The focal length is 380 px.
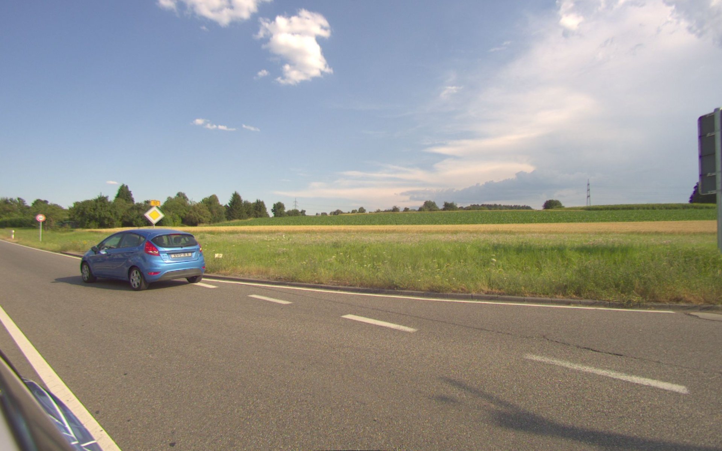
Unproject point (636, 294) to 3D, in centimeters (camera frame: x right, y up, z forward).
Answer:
(546, -134, 730)

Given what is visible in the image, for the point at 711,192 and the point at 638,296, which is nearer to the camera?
the point at 638,296

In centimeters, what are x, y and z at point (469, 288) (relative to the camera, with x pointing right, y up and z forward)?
(250, -138, 823)

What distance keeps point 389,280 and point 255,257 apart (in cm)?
909

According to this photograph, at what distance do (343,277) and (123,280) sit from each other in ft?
17.5

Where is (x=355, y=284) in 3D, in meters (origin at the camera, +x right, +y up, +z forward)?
(-0.01, -1.39, 8.90)

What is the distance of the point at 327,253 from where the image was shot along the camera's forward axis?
14.3 m

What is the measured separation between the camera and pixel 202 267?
867 centimetres

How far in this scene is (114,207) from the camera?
244 ft

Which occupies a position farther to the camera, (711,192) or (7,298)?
(711,192)

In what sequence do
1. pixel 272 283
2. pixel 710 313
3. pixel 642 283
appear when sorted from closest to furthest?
1. pixel 710 313
2. pixel 642 283
3. pixel 272 283

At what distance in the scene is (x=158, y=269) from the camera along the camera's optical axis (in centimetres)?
826

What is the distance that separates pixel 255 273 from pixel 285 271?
0.85m

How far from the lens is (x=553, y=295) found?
7.61 m

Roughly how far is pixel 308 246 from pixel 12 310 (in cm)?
1241

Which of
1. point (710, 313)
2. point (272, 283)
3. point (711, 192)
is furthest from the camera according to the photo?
point (711, 192)

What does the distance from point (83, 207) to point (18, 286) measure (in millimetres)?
76048

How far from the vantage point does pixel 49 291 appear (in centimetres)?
884

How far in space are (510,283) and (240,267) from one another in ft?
26.5

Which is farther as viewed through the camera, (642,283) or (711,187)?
(711,187)

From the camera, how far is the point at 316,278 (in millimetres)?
9710

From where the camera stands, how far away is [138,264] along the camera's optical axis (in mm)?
8751

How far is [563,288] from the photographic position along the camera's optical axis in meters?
8.18
